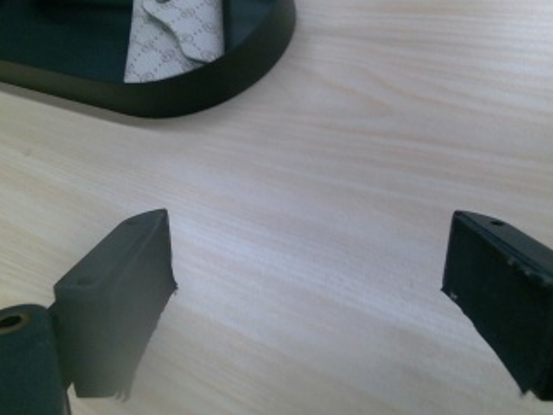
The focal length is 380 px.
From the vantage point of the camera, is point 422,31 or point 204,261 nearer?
point 204,261

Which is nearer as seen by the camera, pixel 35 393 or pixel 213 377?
pixel 35 393

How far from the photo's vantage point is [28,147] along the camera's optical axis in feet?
0.78

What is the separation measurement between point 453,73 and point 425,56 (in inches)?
0.77

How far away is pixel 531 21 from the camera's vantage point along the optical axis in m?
0.21

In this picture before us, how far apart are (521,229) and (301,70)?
0.14m

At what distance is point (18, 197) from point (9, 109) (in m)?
0.08

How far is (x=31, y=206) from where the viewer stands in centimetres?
21.5

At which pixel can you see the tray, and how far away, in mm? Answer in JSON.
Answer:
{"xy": [170, 97], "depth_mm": 211}

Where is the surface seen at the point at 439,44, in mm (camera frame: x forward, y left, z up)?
(213, -93, 93)

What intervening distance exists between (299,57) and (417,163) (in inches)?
3.94

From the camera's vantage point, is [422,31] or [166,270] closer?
[166,270]

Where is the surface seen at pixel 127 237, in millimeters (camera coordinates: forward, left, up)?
(84, 33, -7)

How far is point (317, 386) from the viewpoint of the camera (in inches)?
5.71

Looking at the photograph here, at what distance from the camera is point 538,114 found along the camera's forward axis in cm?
18.1

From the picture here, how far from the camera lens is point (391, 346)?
0.480 feet

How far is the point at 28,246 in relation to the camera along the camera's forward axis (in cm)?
20.2

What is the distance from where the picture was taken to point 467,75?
199mm
